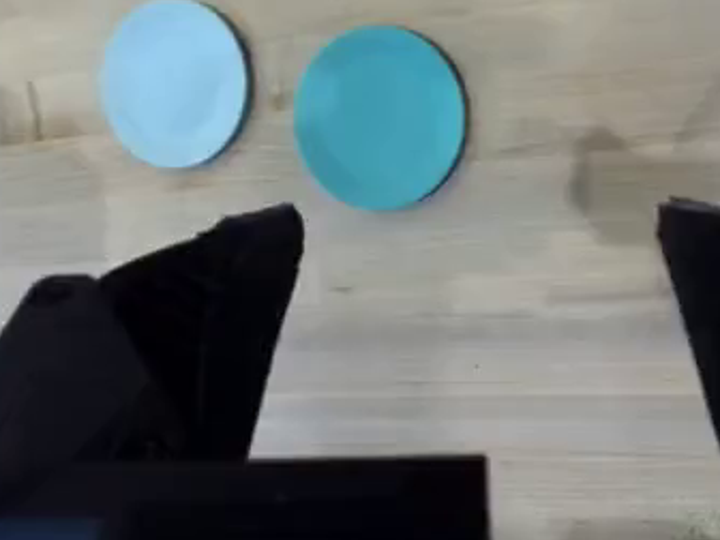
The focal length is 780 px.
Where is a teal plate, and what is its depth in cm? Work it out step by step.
Location: (382, 93)
Opposite edges: (381, 26), (381, 208)
Span in the image = 208 - 26 = 182 px
Physical span ≈ 11.4 cm
Depth = focal length × physical span / span in the image = 780 × 11.4 / 182 = 48.9 cm
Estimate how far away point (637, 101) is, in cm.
45.2
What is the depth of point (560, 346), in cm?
47.2
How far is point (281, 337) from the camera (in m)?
0.53
